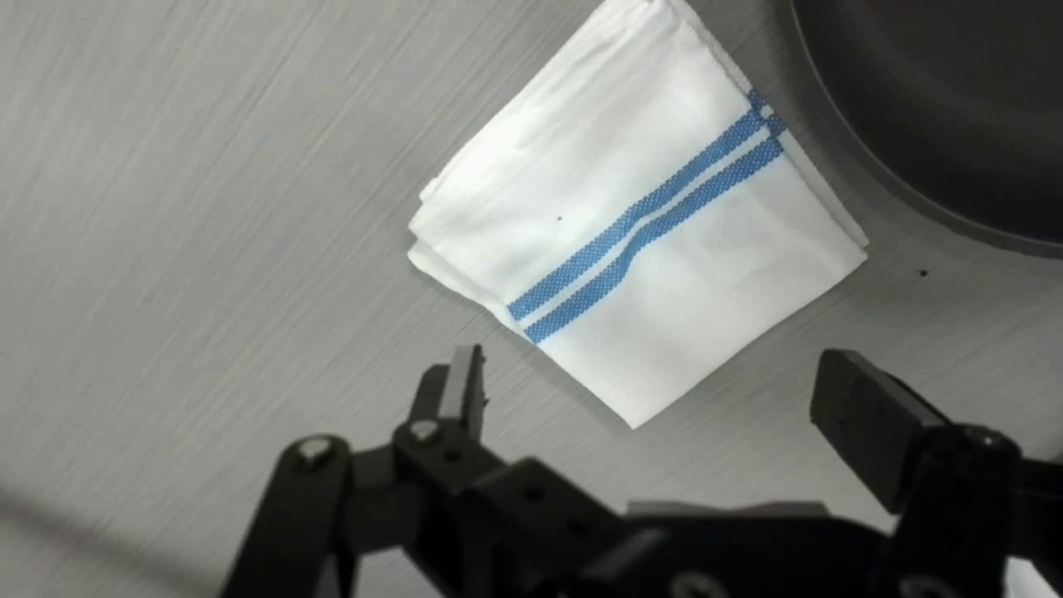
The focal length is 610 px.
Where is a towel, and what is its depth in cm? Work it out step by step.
Location: (633, 218)
Edge pixels: (500, 320), (766, 104)
Size in the image = √((766 − 500)² + (320 − 104)²) = 343 px
True size ≈ 15.6 cm
Depth = focal length × true size / size in the image = 610 × 15.6 / 343 = 27.7 cm
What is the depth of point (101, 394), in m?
0.351
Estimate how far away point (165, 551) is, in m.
0.425
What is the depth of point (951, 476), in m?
0.098
